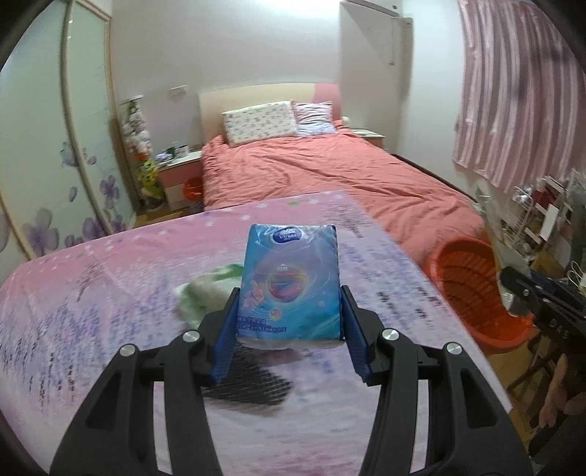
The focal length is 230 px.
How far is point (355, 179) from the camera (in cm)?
123.1
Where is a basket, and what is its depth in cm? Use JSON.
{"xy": [460, 268], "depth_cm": 41.9}
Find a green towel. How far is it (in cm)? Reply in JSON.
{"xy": [206, 294], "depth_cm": 25.0}
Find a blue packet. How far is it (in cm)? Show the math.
Pixel: (289, 290)
Edge pixels: (241, 286), (339, 287)
Apparent span = sqrt((339 - 241)**2 + (287 - 286)**2) = 98 px
Actual span ~ 4.8 cm
Depth = focal length * actual span / apparent span = 230 * 4.8 / 98 = 11.3 cm
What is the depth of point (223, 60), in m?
1.55
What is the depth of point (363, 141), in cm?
185.6
